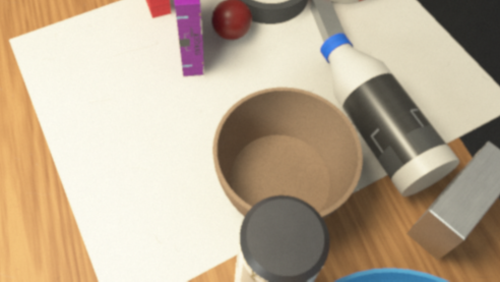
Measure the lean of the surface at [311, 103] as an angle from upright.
6°.
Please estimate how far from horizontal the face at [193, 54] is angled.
90°.
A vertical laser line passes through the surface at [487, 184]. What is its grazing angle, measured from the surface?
90°.
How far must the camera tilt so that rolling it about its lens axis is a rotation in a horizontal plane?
28°.
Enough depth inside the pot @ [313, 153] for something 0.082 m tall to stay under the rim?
Nope.
